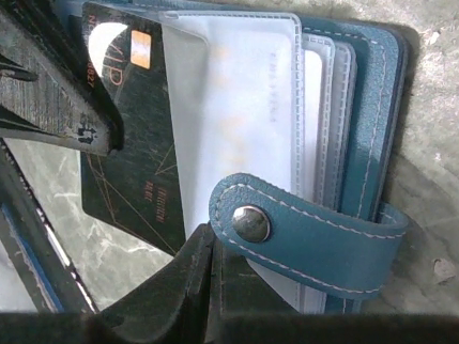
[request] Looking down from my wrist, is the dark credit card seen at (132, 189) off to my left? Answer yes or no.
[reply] Yes
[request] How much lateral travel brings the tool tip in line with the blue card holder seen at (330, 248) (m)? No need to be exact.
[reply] Approximately 0.03 m right.
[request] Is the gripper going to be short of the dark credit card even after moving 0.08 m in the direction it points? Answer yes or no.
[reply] No
